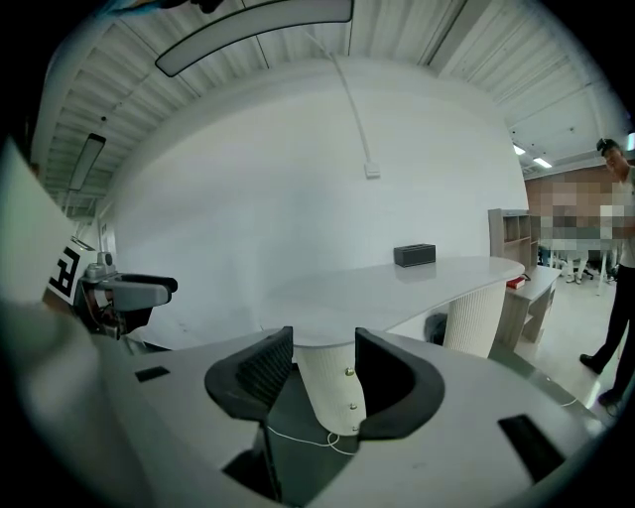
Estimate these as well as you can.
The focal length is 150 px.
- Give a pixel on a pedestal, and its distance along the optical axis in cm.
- (332, 387), 41.6 centimetres
